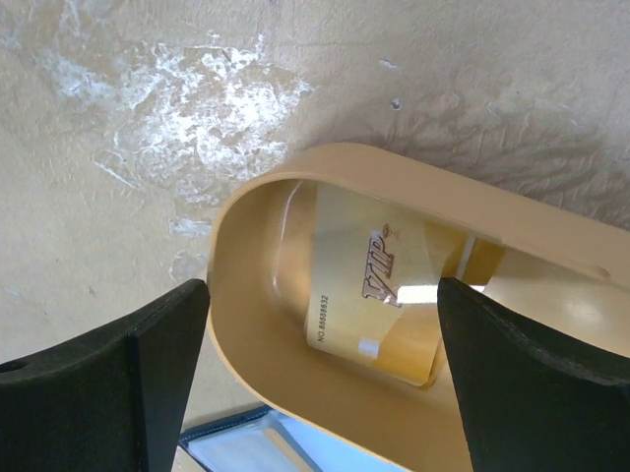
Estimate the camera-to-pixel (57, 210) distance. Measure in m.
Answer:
0.204
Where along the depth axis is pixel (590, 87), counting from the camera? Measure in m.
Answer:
0.131
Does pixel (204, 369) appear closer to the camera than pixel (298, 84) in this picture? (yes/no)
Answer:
No.
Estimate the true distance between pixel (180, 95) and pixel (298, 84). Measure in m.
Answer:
0.046
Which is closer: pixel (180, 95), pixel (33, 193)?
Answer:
pixel (180, 95)
